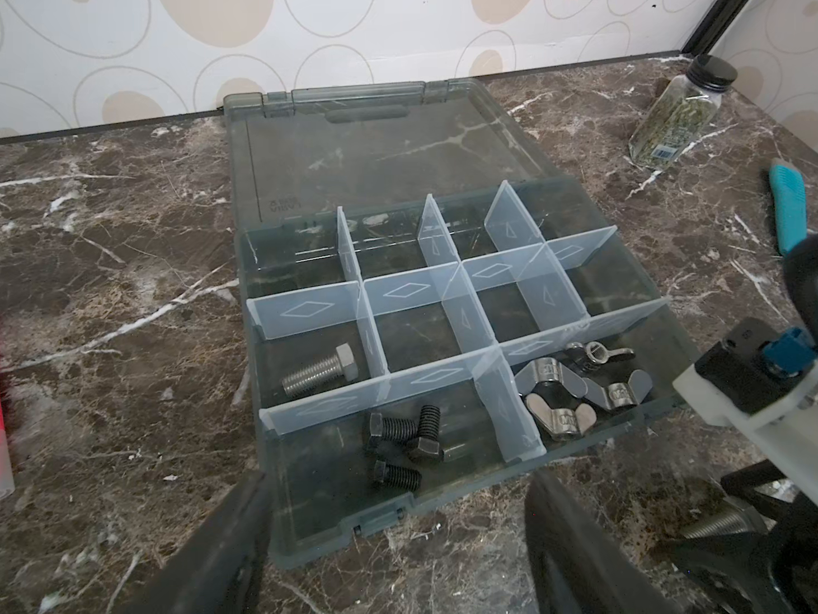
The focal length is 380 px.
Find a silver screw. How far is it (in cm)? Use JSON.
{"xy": [314, 374], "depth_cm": 25.5}
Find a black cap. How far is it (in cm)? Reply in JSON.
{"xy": [710, 71], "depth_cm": 37.0}
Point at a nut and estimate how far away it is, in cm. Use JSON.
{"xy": [344, 351], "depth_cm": 25.5}
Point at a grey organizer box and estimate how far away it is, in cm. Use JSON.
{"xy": [456, 283], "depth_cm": 27.5}
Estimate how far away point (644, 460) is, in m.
0.271
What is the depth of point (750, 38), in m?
0.609
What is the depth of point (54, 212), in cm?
31.5
